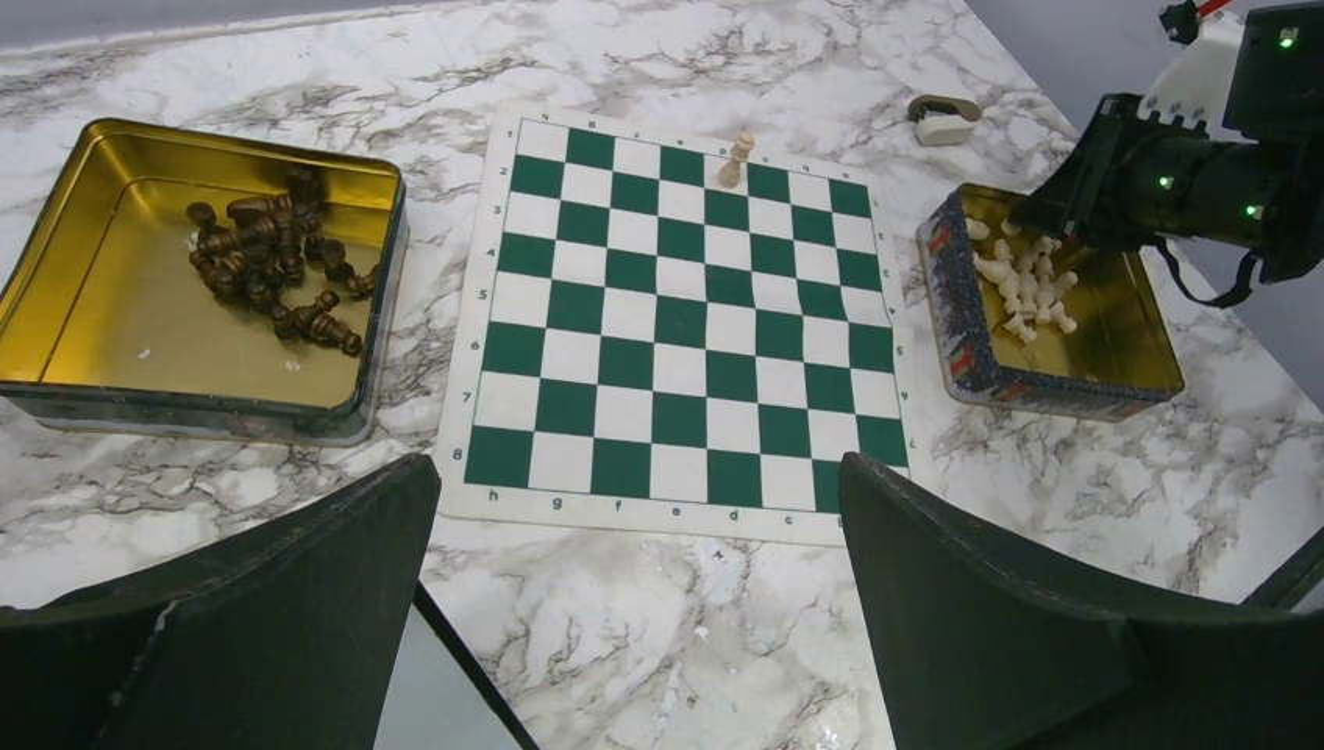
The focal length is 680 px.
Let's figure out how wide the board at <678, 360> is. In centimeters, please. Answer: 32.3 cm
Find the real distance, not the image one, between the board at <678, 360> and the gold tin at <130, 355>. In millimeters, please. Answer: 322 mm
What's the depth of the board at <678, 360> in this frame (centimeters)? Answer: 46.6 cm
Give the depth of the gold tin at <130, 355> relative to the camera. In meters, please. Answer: 0.377 m
